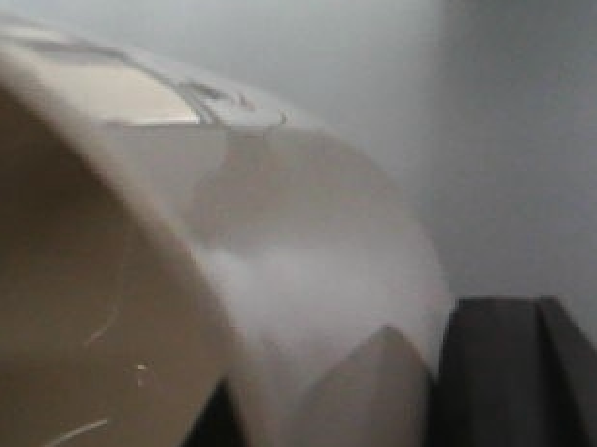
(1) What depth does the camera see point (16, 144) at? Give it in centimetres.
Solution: 16.6 centimetres
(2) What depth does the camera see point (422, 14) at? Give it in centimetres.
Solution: 220.4 centimetres
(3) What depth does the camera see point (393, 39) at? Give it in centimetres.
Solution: 214.5 centimetres
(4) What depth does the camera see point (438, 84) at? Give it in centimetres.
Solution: 196.8 centimetres
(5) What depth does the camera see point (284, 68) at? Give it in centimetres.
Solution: 216.1 centimetres
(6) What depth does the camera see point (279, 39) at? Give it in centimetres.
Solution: 226.4 centimetres
